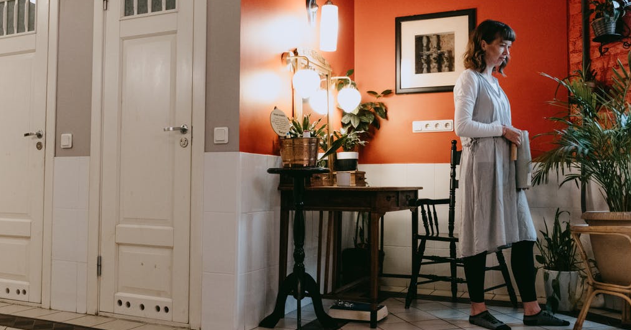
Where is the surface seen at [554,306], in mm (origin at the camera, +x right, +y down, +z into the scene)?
(1504, 887, 3452)

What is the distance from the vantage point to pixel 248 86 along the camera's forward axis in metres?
3.06

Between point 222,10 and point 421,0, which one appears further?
point 421,0

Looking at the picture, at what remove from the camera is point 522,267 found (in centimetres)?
305

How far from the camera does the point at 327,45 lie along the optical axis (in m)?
4.04

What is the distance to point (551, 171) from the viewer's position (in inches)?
154

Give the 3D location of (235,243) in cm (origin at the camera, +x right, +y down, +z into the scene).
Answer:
(-43, 42, 290)

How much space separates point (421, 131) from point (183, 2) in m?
2.17

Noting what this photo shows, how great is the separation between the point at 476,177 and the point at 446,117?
1.37 m

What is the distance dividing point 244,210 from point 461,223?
122cm

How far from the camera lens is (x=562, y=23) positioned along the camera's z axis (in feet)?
13.1

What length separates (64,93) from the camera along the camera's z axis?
11.4ft

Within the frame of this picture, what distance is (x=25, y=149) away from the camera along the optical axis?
3600 millimetres

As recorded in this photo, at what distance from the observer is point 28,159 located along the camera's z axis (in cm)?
358

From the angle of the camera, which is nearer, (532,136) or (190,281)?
(190,281)

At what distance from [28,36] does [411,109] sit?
2.90 meters

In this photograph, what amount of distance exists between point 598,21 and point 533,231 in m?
1.62

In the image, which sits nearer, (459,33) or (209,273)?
(209,273)

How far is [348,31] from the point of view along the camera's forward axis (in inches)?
181

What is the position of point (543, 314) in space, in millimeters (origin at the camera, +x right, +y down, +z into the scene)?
(1301, 853, 3123)

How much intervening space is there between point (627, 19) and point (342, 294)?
8.80 feet
